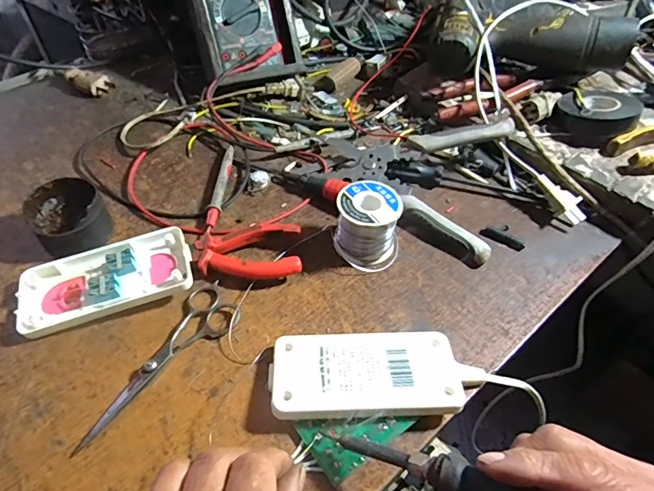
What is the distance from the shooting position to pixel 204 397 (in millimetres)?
297

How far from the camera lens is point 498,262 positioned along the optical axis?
15.19 inches

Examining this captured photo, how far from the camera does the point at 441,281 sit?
369mm

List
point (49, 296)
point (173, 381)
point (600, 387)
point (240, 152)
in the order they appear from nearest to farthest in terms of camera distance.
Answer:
point (173, 381), point (49, 296), point (240, 152), point (600, 387)

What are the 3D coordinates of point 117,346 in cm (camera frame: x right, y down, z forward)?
(-15.4, 7.4, 31.9)

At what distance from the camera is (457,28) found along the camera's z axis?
466 millimetres

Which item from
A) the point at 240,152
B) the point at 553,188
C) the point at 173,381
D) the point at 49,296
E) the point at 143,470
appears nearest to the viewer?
the point at 143,470

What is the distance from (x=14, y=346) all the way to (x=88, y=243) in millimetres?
98

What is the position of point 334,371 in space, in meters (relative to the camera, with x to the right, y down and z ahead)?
(0.005, 0.086, 0.295)

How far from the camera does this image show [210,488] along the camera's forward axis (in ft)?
0.680

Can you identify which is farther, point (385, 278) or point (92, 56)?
point (92, 56)

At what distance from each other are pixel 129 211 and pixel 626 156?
0.477 m

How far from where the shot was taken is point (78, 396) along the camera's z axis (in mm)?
293

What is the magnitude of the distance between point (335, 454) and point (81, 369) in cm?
18.7

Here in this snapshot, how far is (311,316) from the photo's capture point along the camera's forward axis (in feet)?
1.120

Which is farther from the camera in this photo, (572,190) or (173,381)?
(572,190)

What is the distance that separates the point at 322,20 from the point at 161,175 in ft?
0.977

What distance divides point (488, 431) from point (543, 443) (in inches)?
14.57

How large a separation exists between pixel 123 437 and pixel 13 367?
101 millimetres

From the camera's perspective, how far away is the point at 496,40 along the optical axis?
0.473 meters

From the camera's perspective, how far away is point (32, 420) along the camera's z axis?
28.2 centimetres

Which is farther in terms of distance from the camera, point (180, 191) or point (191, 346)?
point (180, 191)

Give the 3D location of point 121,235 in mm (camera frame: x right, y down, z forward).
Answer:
(-181, -8, 387)
